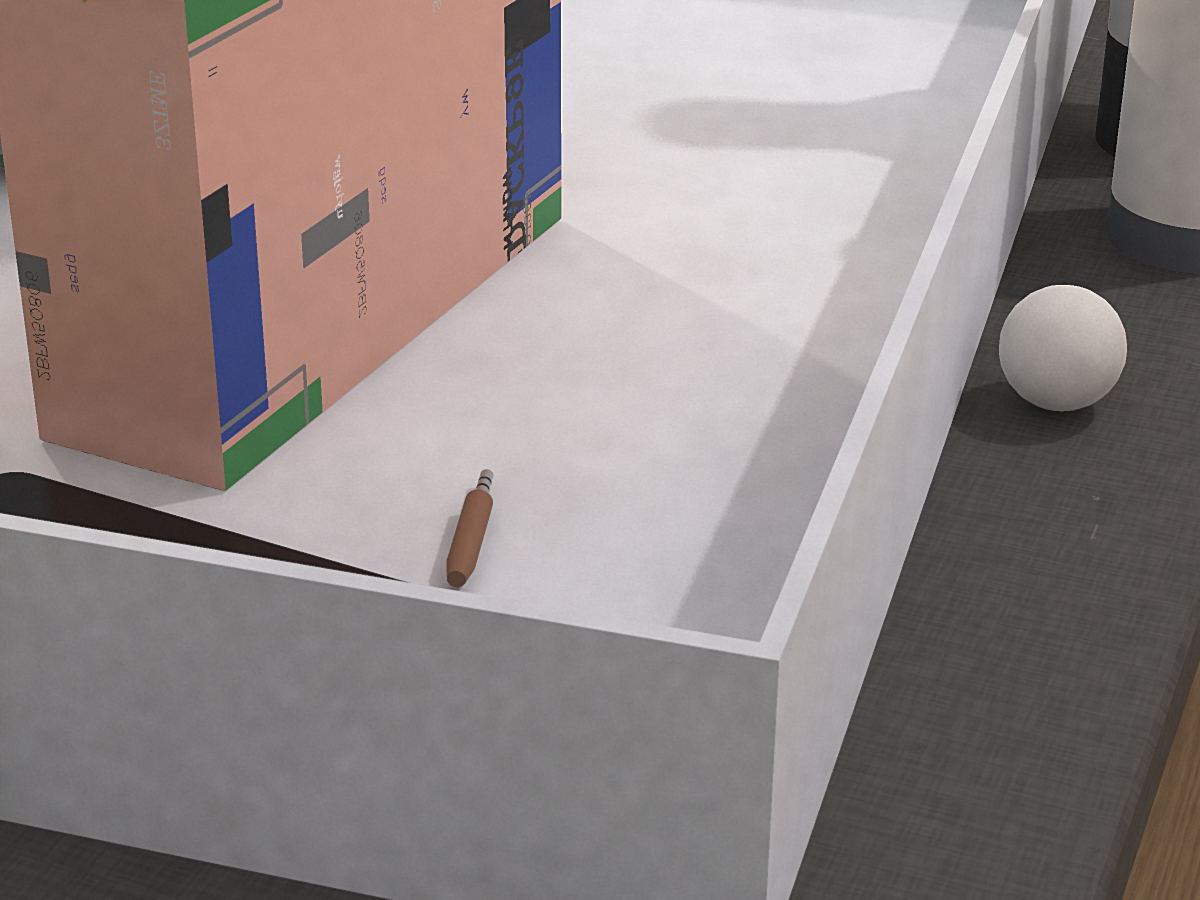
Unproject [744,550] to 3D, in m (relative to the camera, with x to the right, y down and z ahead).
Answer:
(0.036, 0.025, 0.595)

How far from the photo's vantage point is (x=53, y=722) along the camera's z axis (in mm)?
488

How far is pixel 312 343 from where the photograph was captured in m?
0.640

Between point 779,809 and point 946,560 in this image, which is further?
point 946,560

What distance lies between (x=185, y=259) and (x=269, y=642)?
15.6 cm

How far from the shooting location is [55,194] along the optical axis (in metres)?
0.597

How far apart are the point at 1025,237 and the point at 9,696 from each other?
39.6 cm

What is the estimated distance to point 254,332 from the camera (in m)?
0.612

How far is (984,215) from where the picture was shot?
2.173 feet

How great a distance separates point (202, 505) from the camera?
61.3 centimetres

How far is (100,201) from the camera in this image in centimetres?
59.1

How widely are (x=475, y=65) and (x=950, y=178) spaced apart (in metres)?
0.189

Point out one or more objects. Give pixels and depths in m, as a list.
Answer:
- plug (470,531): 0.589 m

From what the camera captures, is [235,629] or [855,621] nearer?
[235,629]

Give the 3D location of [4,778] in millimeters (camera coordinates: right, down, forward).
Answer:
(-125, 69, 500)

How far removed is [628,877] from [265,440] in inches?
8.23

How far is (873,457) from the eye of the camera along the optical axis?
0.512m
